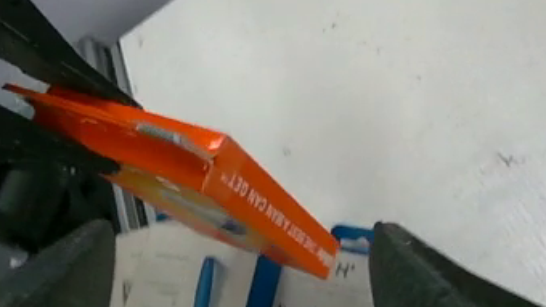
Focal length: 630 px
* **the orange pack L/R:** left
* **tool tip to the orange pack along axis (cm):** 6.6
